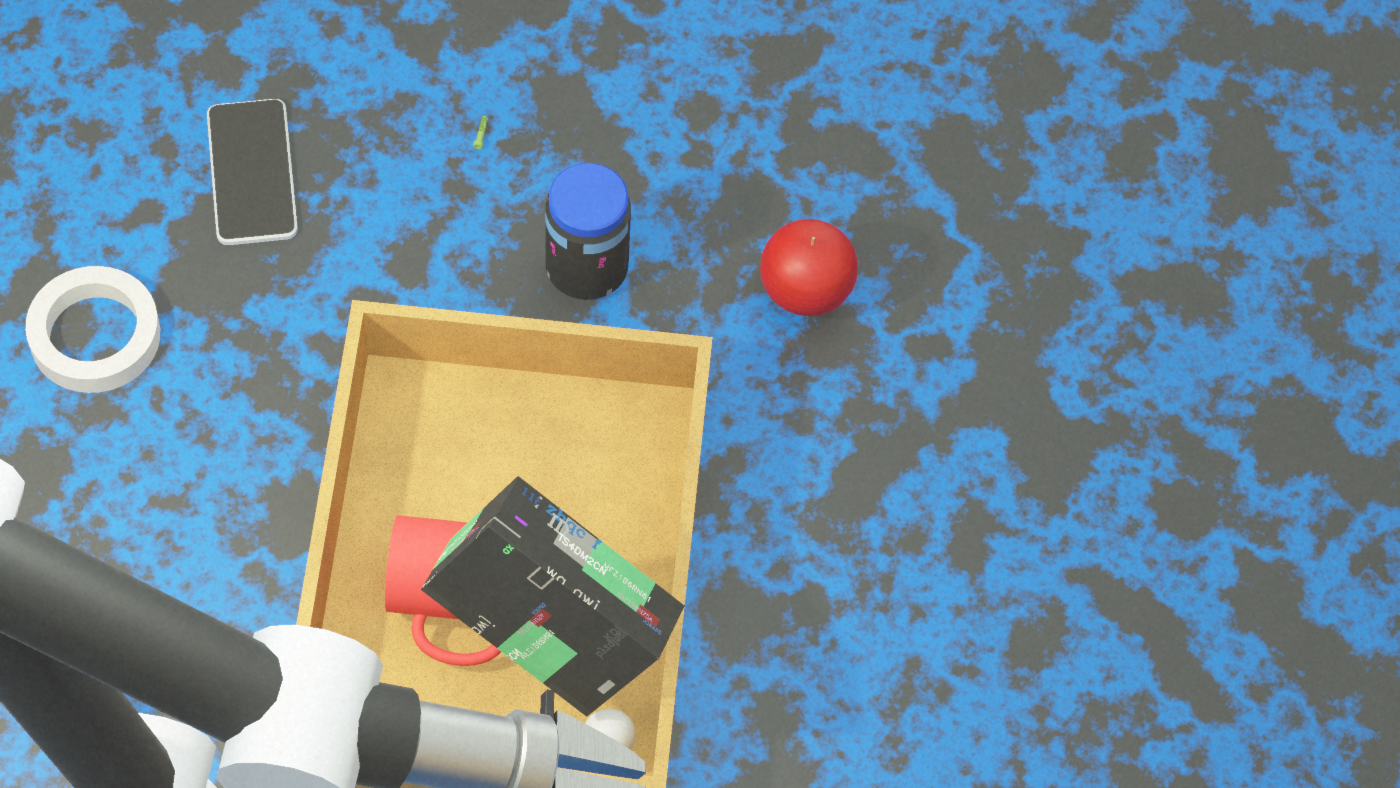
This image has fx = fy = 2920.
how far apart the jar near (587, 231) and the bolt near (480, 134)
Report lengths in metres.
0.22 metres
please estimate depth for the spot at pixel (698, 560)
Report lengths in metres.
2.41 metres
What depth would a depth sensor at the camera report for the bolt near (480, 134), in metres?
2.58 metres
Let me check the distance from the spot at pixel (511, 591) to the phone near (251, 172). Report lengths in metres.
0.54 metres
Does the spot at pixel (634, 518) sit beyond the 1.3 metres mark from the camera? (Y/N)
Y
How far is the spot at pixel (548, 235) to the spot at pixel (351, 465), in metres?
0.25 metres
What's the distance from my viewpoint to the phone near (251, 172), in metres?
2.55 metres
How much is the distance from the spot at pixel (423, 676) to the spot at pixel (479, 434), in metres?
0.22 metres
